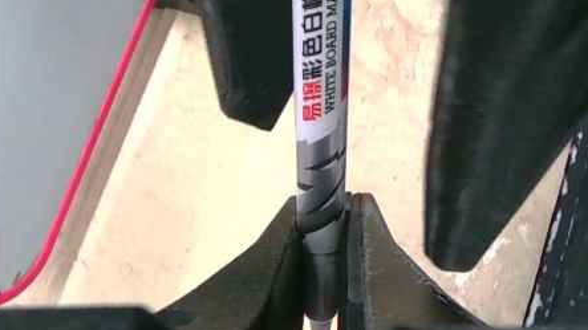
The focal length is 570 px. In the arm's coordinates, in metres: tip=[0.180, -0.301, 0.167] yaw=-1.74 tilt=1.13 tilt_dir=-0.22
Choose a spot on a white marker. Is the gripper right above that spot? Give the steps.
White marker: at (321, 52)
Where the gripper would land: (333, 202)
Gap right in the picture ≈ -0.006 m
Gap up in the picture ≈ 0.019 m
Picture right, in the arm's axes = (cos(yaw), sin(yaw)) = (cos(-1.74), sin(-1.74)) = (-0.168, -0.986)
Picture up, in the arm's axes = (-sin(yaw), cos(yaw)) = (0.986, -0.168)
Move = gap right · picture right + gap up · picture up = -0.006 · (-0.168, -0.986) + 0.019 · (0.986, -0.168) = (0.020, 0.003) m
New position = tip + move = (0.180, -0.301) + (0.020, 0.003) = (0.200, -0.298) m
Distance to move = √(0.020² + 0.003²) = 0.02022 m
Lined up (within 0.02 m)? 0.02022 ≥ 0.02, so no
